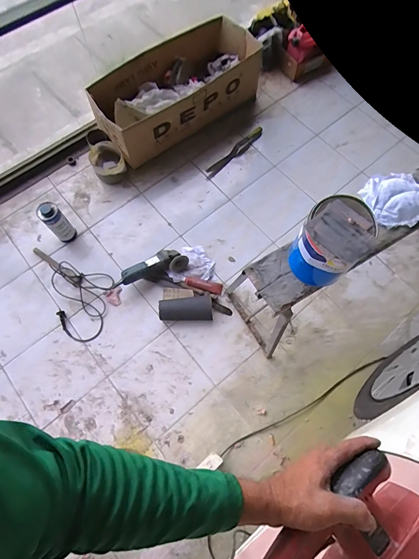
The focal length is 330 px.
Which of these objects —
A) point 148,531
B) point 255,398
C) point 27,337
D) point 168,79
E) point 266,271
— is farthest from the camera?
point 168,79

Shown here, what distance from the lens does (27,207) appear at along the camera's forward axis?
1.72m

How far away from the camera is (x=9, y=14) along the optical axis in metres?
1.25

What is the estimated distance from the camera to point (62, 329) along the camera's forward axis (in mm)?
1444

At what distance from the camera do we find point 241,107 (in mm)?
1813

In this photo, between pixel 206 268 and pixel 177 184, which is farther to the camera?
pixel 177 184

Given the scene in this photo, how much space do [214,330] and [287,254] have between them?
0.56 metres

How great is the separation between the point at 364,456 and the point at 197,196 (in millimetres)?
1400

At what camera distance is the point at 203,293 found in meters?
1.42

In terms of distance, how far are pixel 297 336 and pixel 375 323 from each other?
35.5 centimetres

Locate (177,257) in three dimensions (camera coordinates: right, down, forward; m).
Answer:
(-0.138, -0.098, 1.444)

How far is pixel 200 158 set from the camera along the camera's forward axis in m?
1.71

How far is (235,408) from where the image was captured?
1.30 meters

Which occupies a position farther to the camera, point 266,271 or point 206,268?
point 206,268

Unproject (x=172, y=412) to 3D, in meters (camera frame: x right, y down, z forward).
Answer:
(-0.145, 0.525, 1.297)

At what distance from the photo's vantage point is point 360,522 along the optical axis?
362 millimetres

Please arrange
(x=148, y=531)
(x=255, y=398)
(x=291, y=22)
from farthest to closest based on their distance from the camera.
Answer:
(x=291, y=22) > (x=255, y=398) > (x=148, y=531)

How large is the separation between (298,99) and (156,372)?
169.6 cm

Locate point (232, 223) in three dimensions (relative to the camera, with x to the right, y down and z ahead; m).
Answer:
(0.111, -0.273, 1.599)

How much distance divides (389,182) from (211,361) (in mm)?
918

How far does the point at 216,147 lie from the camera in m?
1.71

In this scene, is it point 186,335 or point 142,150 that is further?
point 142,150

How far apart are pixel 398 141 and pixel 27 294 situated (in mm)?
2077
